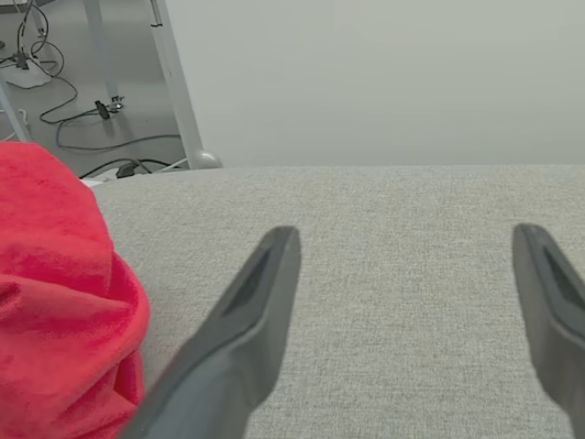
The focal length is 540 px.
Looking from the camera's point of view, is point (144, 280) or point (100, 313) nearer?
point (100, 313)

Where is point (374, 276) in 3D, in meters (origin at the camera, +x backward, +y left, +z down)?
(-0.333, -0.052, 0.036)

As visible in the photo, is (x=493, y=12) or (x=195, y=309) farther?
(x=493, y=12)

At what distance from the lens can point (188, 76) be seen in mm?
727

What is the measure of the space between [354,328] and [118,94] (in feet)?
4.95

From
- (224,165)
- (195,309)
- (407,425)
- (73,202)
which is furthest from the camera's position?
(224,165)

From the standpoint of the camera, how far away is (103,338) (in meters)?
0.26

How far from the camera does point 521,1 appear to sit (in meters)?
0.55

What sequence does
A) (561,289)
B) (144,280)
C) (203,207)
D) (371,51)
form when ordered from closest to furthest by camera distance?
(561,289)
(144,280)
(203,207)
(371,51)

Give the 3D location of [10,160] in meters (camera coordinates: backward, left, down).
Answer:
(-0.278, 0.132, -0.029)

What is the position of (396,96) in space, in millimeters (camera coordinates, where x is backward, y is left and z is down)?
(-660, -131, -155)

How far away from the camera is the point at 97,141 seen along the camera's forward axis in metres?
1.50

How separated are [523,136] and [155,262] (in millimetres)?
481

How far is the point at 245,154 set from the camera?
772mm

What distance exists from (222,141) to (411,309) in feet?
1.72

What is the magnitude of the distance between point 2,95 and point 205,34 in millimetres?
824

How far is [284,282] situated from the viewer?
0.306ft

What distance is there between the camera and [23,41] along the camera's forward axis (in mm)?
2074

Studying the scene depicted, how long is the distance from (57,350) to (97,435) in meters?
0.04

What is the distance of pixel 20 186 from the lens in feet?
0.90

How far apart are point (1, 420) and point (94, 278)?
70 millimetres

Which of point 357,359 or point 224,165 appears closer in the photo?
point 357,359

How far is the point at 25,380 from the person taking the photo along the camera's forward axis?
219mm
